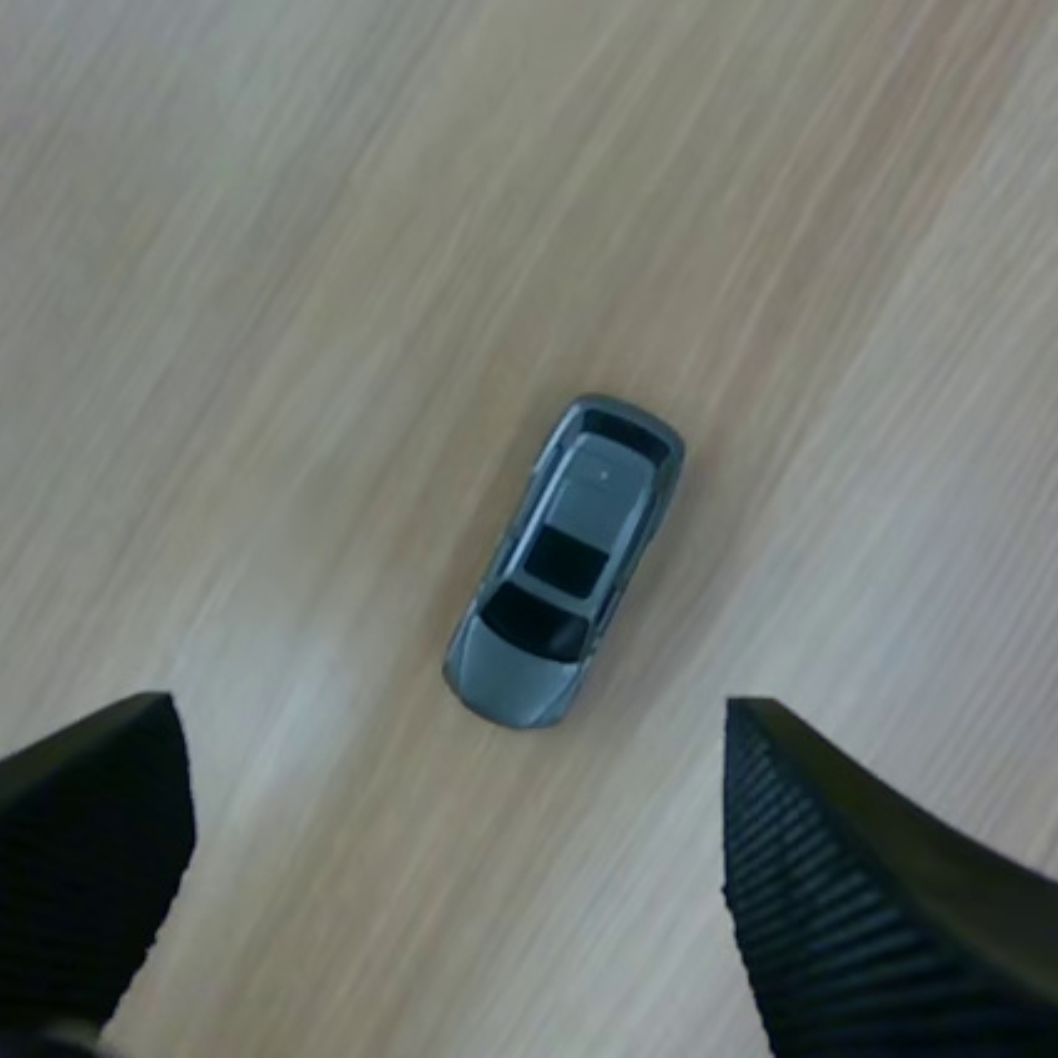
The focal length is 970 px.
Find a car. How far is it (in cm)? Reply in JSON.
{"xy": [605, 472], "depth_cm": 18.8}
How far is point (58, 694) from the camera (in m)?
0.206
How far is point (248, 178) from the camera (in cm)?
20.1
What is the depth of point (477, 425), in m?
0.206
